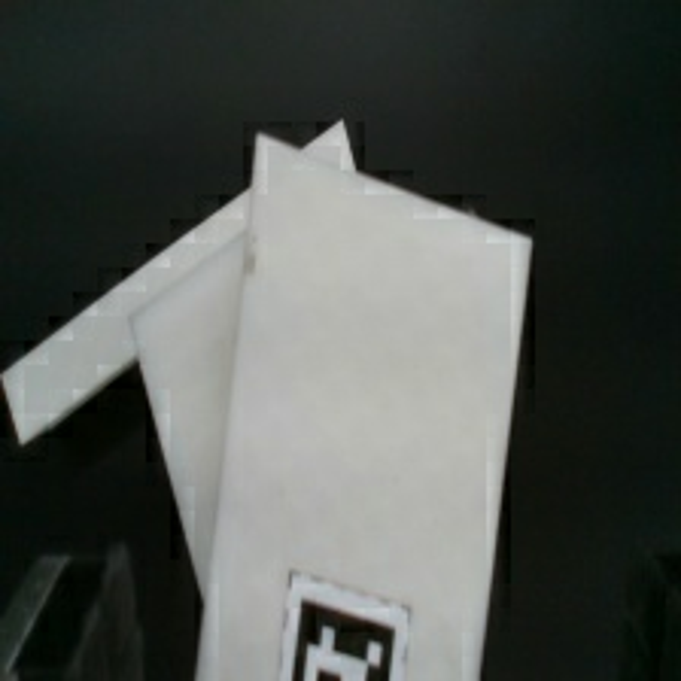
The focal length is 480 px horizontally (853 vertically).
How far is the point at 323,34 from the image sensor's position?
0.26m

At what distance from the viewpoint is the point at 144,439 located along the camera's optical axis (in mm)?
254

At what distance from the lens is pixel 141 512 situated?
0.835 ft

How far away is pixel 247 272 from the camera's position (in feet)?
0.31

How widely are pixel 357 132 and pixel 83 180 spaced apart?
14.4 cm

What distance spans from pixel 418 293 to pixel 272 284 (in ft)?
0.10

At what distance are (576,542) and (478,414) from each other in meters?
0.20

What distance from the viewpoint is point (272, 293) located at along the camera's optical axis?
0.309ft

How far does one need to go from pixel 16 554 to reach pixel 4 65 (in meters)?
0.14

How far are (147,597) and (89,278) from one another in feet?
0.33

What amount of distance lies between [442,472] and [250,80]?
197 millimetres

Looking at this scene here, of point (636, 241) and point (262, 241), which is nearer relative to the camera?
point (262, 241)

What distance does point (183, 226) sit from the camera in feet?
0.84

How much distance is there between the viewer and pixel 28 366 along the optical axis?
0.22 meters

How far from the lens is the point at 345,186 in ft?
0.31

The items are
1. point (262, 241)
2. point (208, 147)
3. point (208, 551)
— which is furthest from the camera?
point (208, 147)

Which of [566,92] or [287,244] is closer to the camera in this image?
[287,244]

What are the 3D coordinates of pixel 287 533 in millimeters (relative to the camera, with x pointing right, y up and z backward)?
(-12, -22, -96)

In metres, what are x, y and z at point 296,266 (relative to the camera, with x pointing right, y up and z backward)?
(-0.010, 0.008, -0.095)

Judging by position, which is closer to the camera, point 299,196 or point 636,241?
point 299,196

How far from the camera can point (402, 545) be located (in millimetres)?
98

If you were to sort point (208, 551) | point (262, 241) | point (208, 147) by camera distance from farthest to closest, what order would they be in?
point (208, 147)
point (208, 551)
point (262, 241)

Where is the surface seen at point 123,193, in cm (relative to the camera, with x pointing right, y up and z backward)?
(-11.6, 4.2, -25.2)
